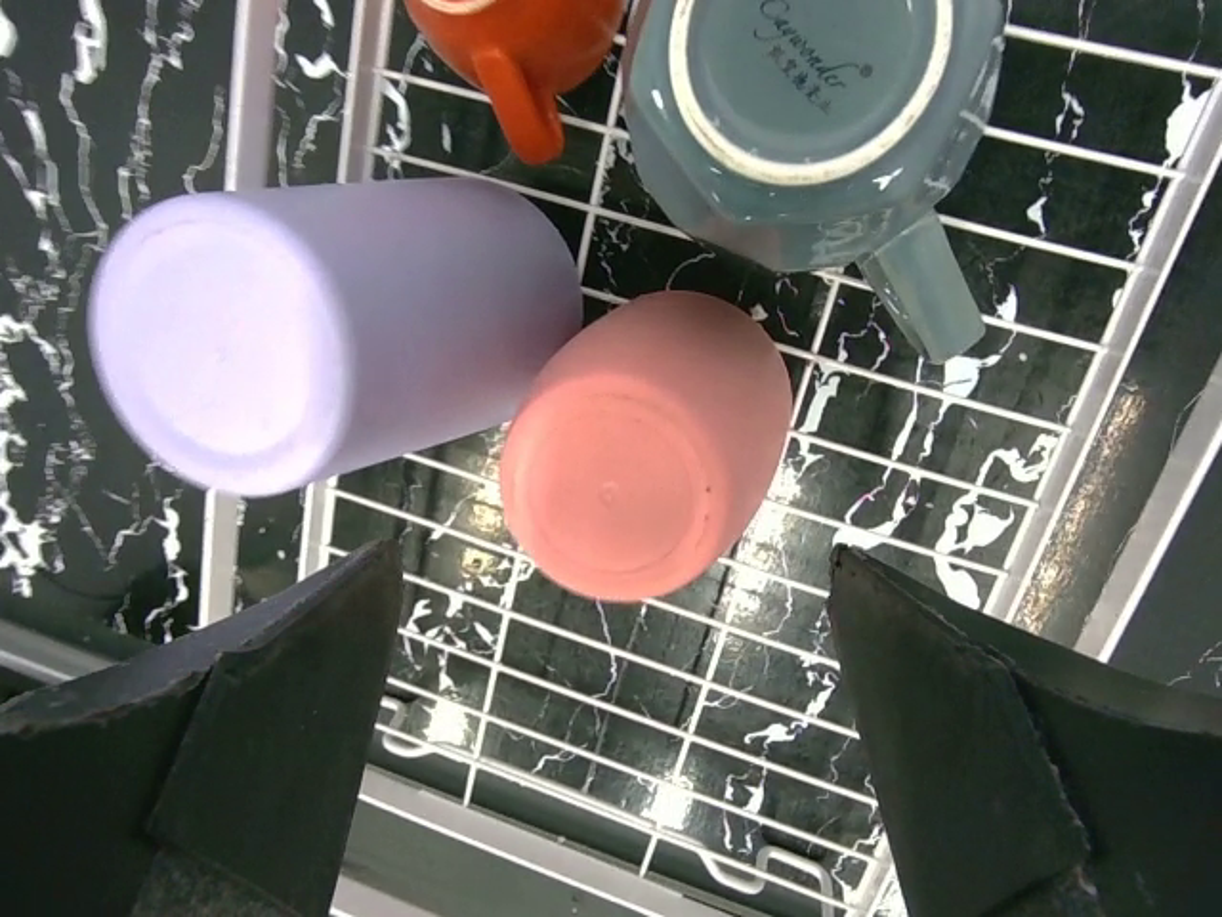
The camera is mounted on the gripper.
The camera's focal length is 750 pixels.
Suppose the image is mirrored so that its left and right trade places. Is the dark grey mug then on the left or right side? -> Left
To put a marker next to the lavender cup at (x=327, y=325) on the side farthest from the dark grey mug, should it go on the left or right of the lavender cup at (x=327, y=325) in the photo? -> Left
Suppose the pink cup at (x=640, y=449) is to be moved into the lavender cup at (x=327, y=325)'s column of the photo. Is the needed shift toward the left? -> Yes
